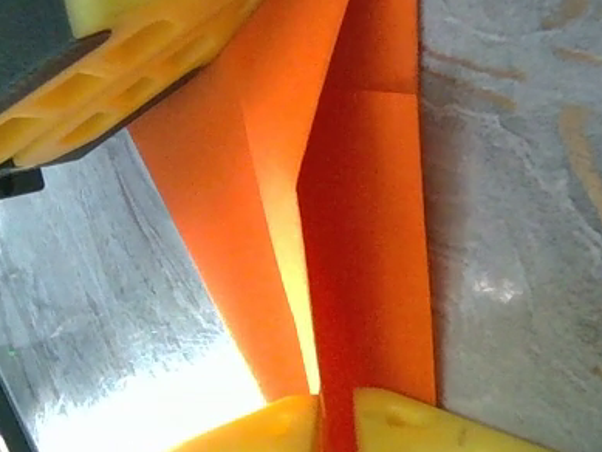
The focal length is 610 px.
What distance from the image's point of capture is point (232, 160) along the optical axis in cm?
12.0

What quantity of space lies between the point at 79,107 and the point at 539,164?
0.231 ft

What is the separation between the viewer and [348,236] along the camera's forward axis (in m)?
0.09

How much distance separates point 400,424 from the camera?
0.266 feet

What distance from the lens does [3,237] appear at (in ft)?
1.00

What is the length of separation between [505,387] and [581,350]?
0.042 feet

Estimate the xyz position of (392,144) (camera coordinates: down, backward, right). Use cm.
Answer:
(-1.1, -8.4, 1.3)

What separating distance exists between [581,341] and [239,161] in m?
0.07

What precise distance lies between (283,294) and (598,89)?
69mm

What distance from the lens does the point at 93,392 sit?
22.6 cm

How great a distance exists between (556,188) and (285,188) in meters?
0.05

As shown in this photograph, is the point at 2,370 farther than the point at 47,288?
Yes

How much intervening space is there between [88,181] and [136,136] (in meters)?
0.05

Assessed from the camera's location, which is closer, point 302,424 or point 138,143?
point 302,424

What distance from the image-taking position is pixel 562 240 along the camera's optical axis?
0.223 feet

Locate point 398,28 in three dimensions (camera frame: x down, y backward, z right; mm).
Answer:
(-27, -80, 13)

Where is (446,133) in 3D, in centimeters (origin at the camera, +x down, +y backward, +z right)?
(-1.2, -7.9, 1.9)

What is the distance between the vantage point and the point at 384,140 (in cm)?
8.4

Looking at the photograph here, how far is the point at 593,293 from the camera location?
0.217ft

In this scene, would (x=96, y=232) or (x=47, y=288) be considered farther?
(x=47, y=288)

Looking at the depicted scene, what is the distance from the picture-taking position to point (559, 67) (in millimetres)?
65

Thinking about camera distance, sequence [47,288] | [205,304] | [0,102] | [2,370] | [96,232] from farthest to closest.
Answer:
[2,370], [47,288], [96,232], [205,304], [0,102]

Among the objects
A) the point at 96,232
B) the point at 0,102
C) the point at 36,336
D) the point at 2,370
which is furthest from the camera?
the point at 2,370
